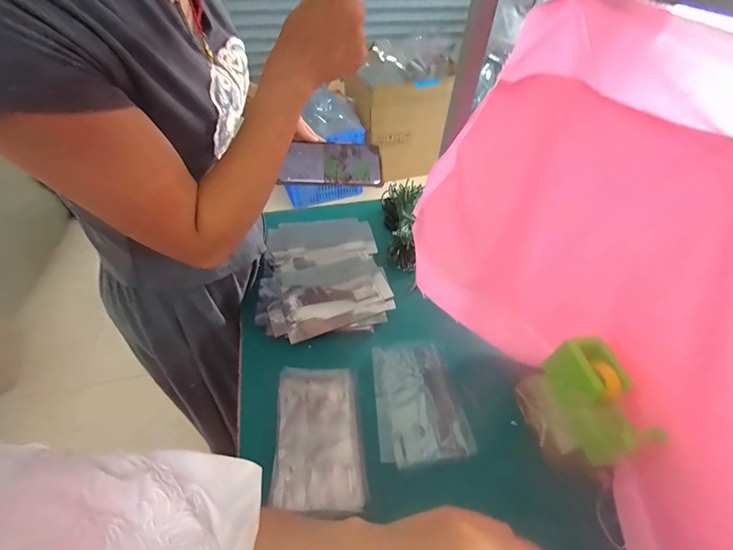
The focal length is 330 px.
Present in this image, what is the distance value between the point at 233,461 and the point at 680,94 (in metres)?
0.682

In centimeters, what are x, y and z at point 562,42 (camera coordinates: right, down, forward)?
(30.5, -36.2, 50.8)

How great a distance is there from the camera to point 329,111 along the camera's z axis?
2.304 metres

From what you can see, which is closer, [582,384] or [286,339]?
[582,384]

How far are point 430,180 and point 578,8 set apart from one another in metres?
0.317

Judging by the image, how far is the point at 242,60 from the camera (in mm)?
397

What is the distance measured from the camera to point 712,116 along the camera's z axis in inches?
15.84

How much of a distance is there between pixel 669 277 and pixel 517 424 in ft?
0.880

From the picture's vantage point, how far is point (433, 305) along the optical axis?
558 mm

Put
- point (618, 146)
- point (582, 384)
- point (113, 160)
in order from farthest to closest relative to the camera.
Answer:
point (618, 146) → point (582, 384) → point (113, 160)

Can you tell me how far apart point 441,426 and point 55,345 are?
1.746 m

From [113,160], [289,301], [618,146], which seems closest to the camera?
[113,160]

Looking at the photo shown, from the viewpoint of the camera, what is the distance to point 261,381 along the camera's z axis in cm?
49.5

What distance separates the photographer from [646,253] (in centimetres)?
41.2

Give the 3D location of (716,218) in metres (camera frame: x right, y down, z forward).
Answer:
(0.389, -0.063, 0.363)

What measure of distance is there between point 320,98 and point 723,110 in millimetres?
2264

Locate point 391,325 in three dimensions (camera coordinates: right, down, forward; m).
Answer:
(0.042, 0.084, 0.550)

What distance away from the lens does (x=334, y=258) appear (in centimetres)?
63.3

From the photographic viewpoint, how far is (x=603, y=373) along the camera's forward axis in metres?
0.390

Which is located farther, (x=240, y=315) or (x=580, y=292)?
(x=240, y=315)

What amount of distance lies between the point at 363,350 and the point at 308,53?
0.401m

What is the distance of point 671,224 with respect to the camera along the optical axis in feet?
1.295
